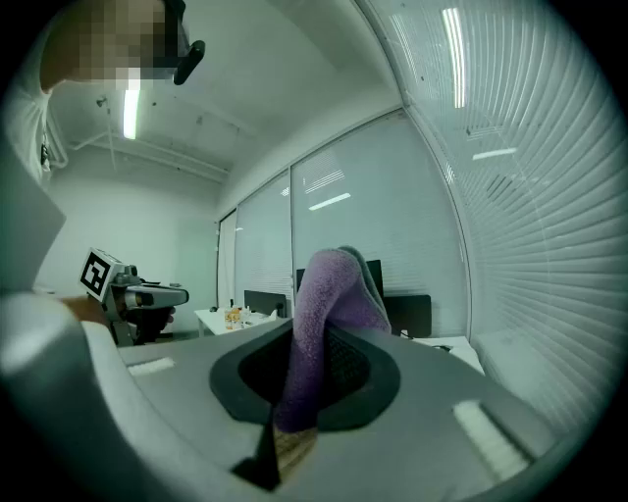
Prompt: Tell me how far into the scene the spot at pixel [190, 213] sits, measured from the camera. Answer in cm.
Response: 260.0 cm

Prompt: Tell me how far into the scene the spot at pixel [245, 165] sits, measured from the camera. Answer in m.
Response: 2.391 m

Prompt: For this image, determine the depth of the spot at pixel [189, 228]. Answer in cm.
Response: 256.3 cm

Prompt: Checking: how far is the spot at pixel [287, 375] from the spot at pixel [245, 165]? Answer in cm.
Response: 304.9 cm

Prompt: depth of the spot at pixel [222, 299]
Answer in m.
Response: 2.574 m

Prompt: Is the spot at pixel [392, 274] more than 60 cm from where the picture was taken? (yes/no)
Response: yes

